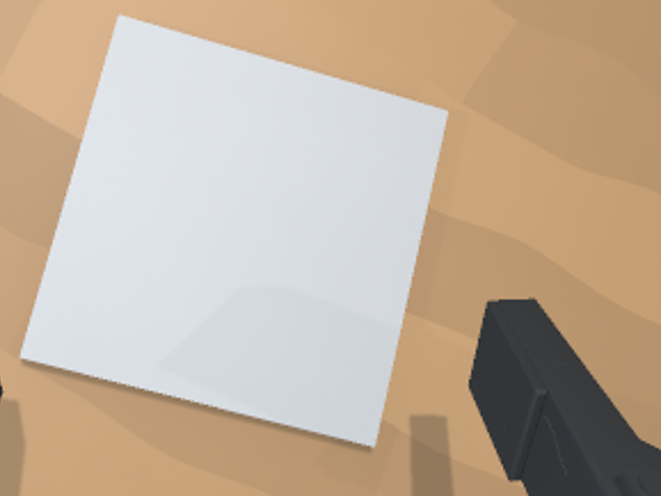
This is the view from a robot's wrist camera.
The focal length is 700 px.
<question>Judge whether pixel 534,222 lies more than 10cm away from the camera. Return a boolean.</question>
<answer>true</answer>
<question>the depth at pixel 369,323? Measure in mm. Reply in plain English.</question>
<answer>Pixel 369,323 appears at a camera distance of 181mm.</answer>
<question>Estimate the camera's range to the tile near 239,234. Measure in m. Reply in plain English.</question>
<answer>The camera is separated from the tile near 239,234 by 0.175m.</answer>
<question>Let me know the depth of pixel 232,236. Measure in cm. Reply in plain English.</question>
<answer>Looking through the camera, pixel 232,236 is about 17.5cm away.</answer>
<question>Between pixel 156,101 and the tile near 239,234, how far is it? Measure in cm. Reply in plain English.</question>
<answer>From the tile near 239,234 to pixel 156,101 it is 4.0cm.</answer>
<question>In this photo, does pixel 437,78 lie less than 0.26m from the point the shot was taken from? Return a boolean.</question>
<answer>true</answer>
